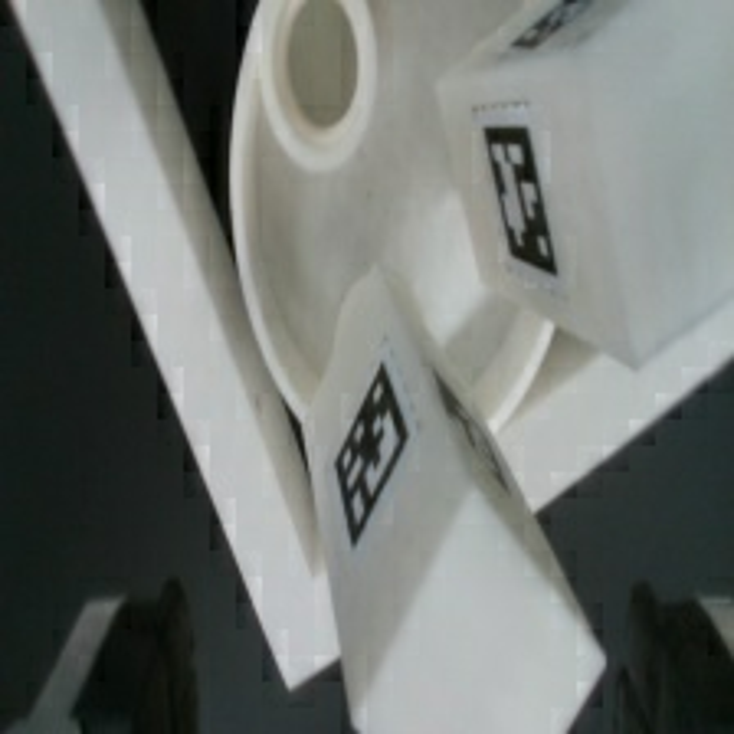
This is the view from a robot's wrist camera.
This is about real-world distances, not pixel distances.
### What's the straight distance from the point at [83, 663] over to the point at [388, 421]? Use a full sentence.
In the real scene, the point at [83, 663] and the point at [388, 421] are separated by 6.7 cm, point to point.

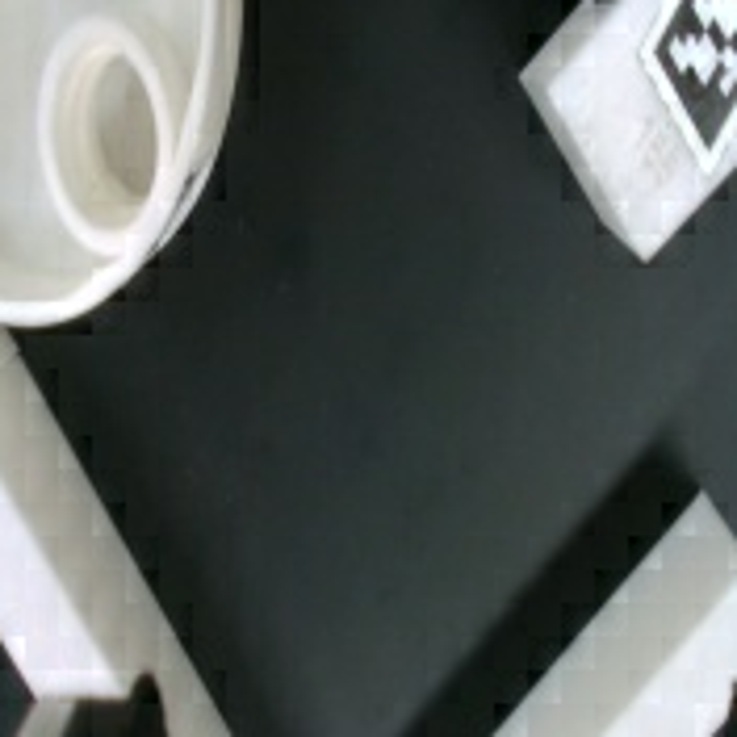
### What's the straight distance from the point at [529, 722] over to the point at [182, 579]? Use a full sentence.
In the real scene, the point at [529, 722] and the point at [182, 579] are separated by 11.5 cm, point to point.

